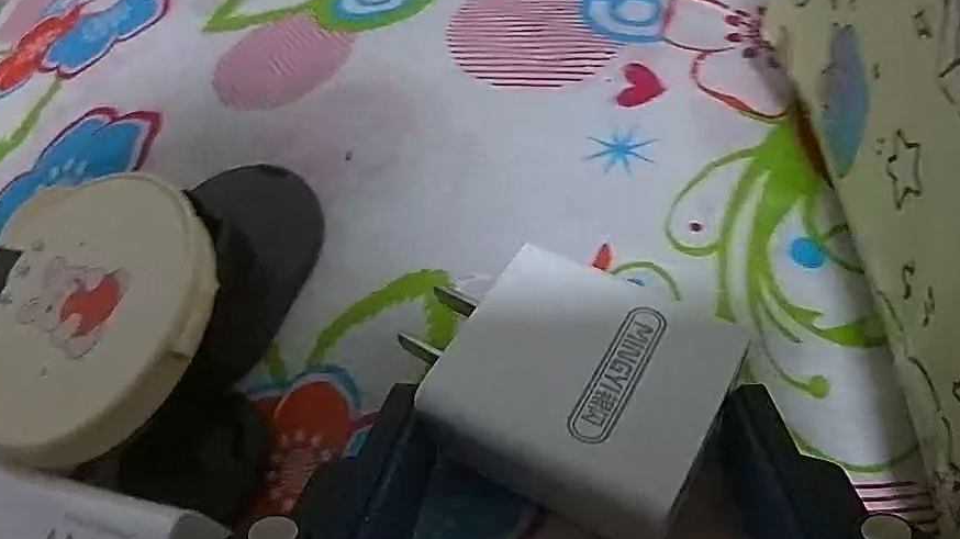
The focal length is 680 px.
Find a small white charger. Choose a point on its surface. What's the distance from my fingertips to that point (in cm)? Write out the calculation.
Where the fingertips would meet: at (583, 416), depth ≈ 12.9 cm
Small white charger: at (573, 388), depth ≈ 10.6 cm
Forward = object depth − fingertip depth = 10.6 − 12.9 = -2.3 cm
Right of the fingertips ≈ -0.2 cm
Down from the fingertips ≈ -1.1 cm
Total distance = √(forward² + right² + down²) = √((-2.3)² + (-0.2)² + (-1.1)²) = 2.6 cm
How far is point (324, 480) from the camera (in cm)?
8.8
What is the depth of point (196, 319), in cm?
11.6
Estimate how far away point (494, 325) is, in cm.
11.4
